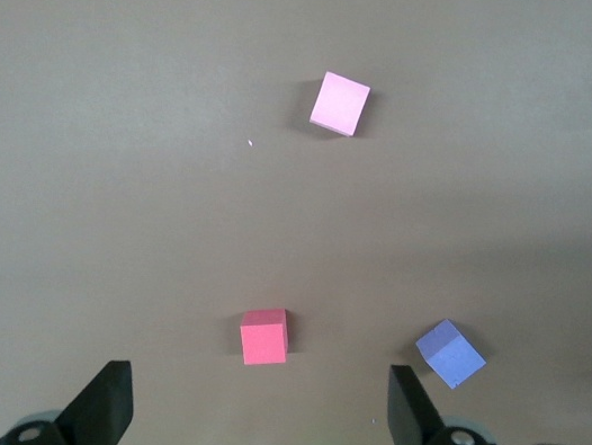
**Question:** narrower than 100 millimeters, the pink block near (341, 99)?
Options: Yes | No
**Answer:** Yes

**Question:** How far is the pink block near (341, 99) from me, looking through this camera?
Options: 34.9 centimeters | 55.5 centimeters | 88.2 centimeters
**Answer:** 55.5 centimeters

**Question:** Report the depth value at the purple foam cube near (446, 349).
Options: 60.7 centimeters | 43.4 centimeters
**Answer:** 60.7 centimeters

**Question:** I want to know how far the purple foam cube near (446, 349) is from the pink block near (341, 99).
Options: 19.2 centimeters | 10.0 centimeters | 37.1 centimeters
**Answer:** 37.1 centimeters

